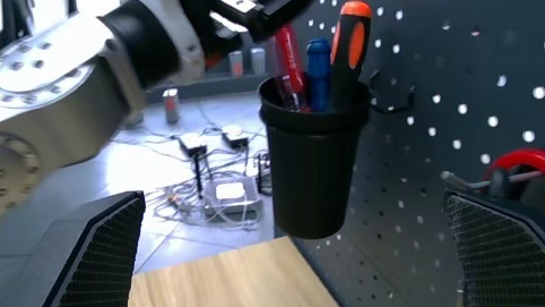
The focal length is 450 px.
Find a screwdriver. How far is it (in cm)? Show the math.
Position in the image: (356, 13)
Endpoints: (331, 52), (364, 58)
Span in the image = √((364 − 331)² + (58 − 52)²) = 34 px
Real span ≈ 2.3 cm
Depth = focal length × real span ÷ span in the image = 450 × 2.3 ÷ 34 = 30.4 cm
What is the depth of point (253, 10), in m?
0.24
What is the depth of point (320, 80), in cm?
31.5
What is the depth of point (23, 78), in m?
0.20
